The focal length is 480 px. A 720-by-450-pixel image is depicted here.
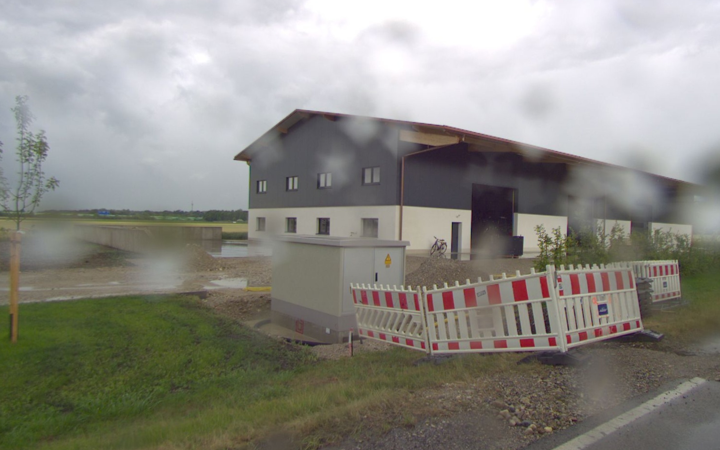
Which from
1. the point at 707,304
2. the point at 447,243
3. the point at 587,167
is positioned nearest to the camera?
the point at 707,304

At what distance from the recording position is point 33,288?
1368cm

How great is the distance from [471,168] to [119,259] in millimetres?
23975

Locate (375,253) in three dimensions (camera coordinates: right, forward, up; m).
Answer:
(0.35, 10.90, -0.62)

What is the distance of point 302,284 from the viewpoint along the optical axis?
37.8 ft

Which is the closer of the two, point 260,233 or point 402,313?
point 402,313

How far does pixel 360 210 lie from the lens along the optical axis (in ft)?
110

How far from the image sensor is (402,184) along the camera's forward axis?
3070 cm

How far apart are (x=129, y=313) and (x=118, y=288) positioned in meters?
4.71

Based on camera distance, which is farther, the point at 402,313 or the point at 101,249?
the point at 101,249

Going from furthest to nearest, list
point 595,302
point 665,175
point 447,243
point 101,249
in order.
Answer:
point 665,175, point 447,243, point 101,249, point 595,302

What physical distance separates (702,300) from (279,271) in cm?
1106

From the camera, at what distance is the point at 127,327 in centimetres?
901

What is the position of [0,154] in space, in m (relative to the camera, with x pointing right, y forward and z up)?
(-5.67, 7.95, 1.07)

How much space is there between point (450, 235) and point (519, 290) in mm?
28148

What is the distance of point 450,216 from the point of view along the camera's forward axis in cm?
3378

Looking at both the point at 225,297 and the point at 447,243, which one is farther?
the point at 447,243

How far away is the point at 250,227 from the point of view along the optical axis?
4764 centimetres

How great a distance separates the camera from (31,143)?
7.96 m

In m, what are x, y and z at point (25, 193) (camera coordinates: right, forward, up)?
(-5.28, 7.92, 0.48)

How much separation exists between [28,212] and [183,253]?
12275mm

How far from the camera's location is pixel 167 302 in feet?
38.2

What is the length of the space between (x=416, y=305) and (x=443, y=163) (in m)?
26.9
